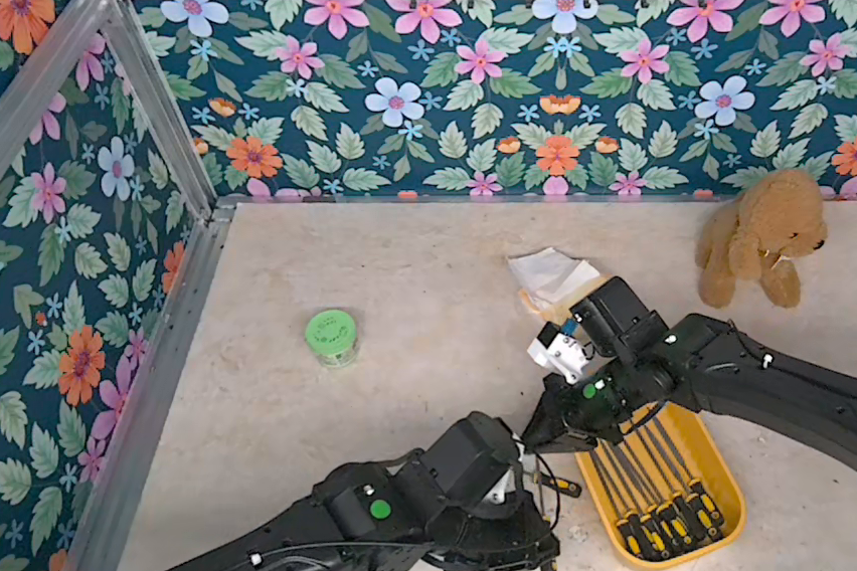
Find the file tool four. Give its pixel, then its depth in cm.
(671, 517), 86.9 cm
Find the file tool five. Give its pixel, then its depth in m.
(655, 518), 0.880 m
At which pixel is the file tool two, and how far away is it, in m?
(691, 510), 0.885 m
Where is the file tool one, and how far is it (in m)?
(705, 506), 0.885 m
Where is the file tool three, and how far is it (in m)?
(670, 502), 0.897 m
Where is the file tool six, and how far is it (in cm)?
(646, 522), 87.8 cm
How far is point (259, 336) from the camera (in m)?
1.062
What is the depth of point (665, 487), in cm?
91.3
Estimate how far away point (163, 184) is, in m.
1.167
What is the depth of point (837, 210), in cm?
123.7
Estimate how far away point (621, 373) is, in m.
0.740
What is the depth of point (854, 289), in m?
1.111
